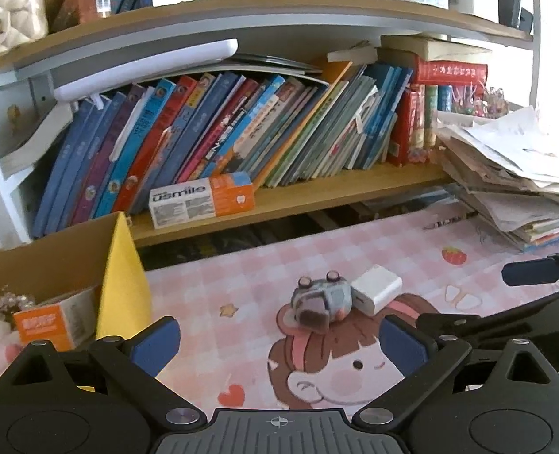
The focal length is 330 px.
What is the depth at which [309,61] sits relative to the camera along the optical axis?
0.570 m

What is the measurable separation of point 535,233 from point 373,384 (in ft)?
1.123

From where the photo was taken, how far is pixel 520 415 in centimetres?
4.7

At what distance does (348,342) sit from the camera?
310mm

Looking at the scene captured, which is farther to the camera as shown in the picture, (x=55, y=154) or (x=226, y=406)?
(x=55, y=154)

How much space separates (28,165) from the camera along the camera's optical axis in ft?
1.131

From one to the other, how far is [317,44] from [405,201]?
375mm

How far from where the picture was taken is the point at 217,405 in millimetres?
257

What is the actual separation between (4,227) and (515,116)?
2.900 ft

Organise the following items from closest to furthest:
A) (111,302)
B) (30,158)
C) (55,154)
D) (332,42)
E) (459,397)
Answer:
(459,397) < (111,302) < (30,158) < (55,154) < (332,42)

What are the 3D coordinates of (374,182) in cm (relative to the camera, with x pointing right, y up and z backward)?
(15.5, 7.4, -52.5)

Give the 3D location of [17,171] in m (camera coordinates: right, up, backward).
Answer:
(-0.357, 0.079, -0.341)

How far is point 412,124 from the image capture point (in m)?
0.540

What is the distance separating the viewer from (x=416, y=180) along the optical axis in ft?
1.727

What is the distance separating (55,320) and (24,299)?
0.544ft

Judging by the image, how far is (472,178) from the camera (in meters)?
0.447

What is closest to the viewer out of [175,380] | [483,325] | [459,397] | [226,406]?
[459,397]

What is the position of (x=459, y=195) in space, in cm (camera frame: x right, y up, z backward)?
(32.7, 5.9, -53.7)

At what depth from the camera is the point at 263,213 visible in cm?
46.3

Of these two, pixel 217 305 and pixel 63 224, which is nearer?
pixel 217 305

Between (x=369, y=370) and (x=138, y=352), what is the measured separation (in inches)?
9.60

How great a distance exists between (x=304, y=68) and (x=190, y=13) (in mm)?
215

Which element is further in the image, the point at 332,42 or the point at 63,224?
the point at 332,42
